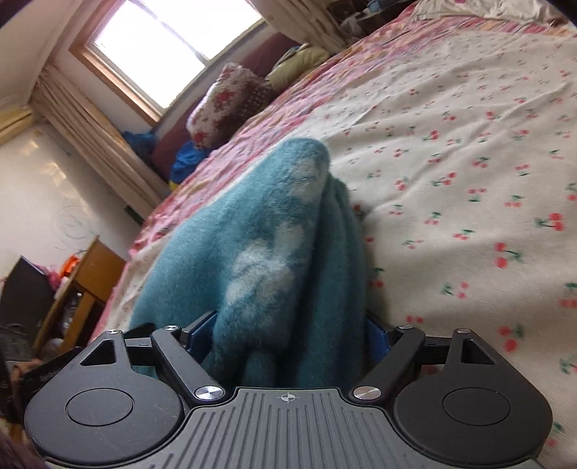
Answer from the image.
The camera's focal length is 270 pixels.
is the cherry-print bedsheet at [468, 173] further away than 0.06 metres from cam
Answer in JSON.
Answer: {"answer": true}
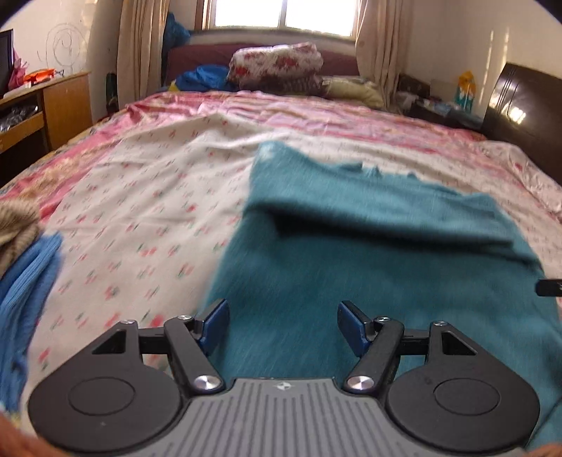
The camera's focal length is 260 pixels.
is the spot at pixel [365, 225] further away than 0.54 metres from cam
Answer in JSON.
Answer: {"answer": false}
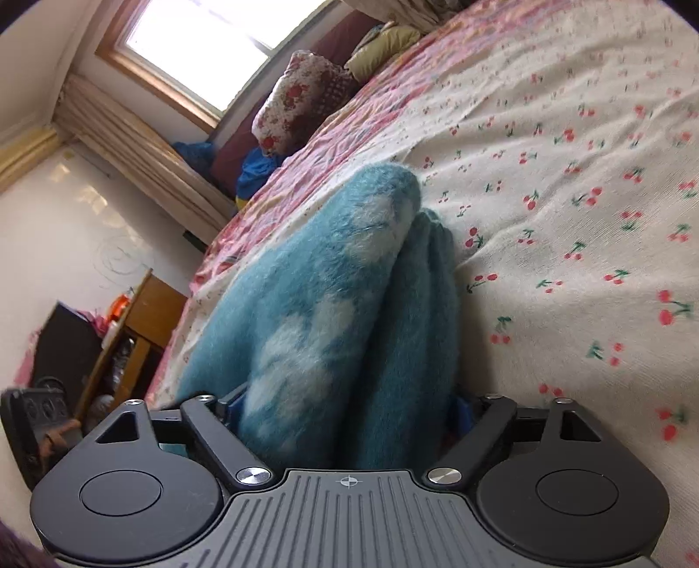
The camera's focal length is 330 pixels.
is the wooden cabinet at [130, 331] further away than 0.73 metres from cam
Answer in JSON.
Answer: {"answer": true}
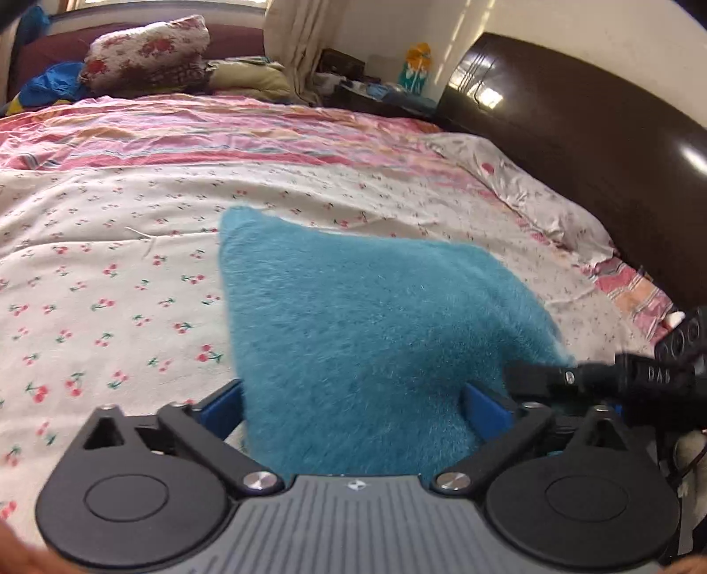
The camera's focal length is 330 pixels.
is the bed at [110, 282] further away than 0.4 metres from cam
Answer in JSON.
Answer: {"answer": false}
